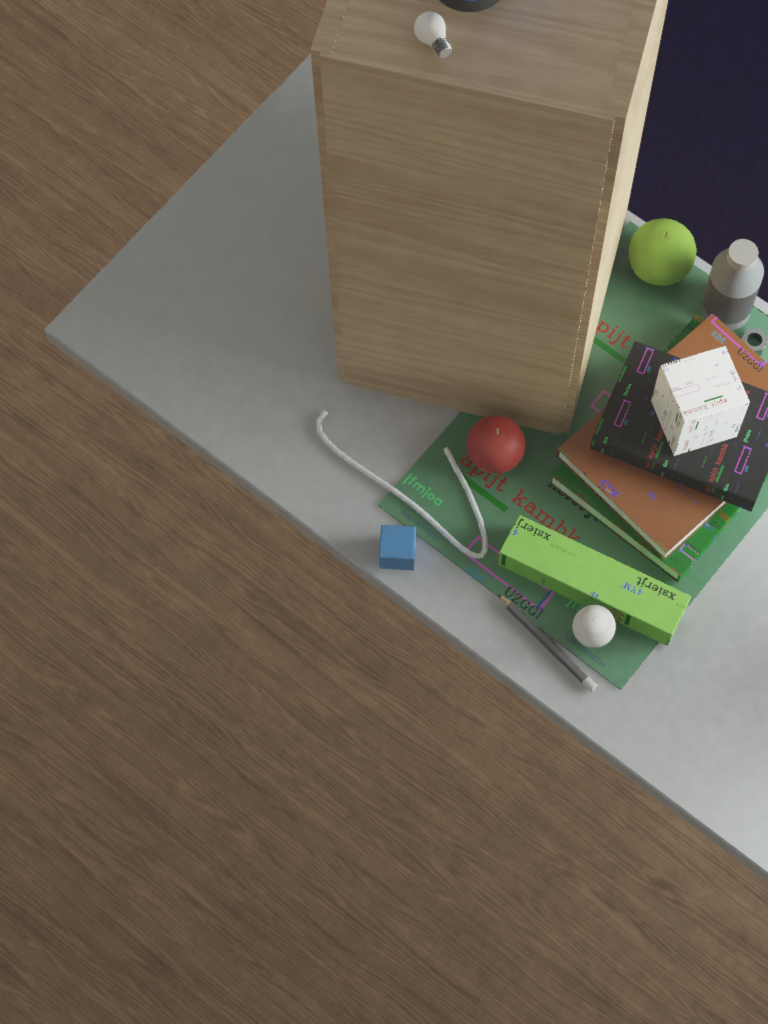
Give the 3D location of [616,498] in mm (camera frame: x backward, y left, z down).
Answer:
(-1967, -236, -14)

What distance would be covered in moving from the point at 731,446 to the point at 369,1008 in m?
1.167

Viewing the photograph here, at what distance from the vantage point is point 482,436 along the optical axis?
1984 millimetres

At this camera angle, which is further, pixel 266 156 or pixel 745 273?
pixel 266 156

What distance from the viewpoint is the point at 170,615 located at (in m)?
2.976

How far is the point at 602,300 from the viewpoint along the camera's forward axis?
2057mm

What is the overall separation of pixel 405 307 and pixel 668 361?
0.302m

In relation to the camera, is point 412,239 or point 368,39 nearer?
point 368,39

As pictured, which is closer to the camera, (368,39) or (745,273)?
(368,39)

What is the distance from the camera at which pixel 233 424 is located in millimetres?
2053

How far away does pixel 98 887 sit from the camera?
2822 millimetres

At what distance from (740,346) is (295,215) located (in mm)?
509

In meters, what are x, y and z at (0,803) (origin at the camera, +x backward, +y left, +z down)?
(-2.870, 0.567, 0.431)

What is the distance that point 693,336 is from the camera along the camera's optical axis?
203.4 centimetres

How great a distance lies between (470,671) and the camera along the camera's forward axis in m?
2.935

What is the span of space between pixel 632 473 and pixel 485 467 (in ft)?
0.492

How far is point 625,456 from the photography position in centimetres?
196.9
